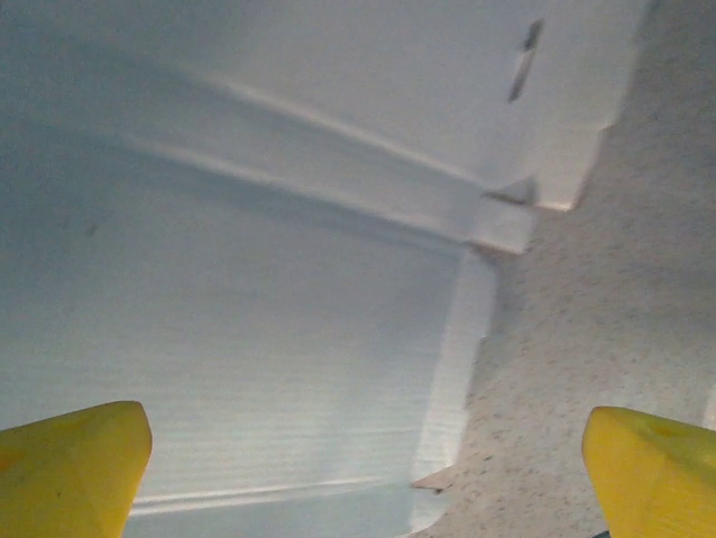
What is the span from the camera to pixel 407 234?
0.204 m

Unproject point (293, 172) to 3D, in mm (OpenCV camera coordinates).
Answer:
(-25, -38, 171)

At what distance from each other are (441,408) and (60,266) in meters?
0.190

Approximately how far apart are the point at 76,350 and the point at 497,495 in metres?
0.259

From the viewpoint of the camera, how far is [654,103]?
10.76 inches

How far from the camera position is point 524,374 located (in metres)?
0.268

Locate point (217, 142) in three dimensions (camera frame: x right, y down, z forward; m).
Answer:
(-0.050, -0.045, 0.155)

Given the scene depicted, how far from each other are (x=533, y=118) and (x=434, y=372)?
142 millimetres

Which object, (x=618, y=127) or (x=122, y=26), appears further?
(x=618, y=127)

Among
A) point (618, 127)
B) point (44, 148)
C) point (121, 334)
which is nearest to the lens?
point (44, 148)

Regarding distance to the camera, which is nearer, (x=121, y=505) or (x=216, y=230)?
(x=121, y=505)

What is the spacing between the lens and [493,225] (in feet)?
0.749

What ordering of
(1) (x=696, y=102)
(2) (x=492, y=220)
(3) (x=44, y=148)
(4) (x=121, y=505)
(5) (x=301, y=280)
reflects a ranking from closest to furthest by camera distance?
(4) (x=121, y=505) → (3) (x=44, y=148) → (5) (x=301, y=280) → (2) (x=492, y=220) → (1) (x=696, y=102)

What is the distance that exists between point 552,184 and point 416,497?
0.628ft

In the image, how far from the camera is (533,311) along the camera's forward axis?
25.9cm

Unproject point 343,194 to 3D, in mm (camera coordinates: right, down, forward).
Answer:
(-6, -31, 184)

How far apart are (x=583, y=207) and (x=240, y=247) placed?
20.5cm

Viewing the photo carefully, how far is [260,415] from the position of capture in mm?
187

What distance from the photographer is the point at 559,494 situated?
1.046 feet

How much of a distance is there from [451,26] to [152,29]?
12.3cm

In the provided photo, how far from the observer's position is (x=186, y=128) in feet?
0.492

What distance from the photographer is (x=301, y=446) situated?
0.659ft
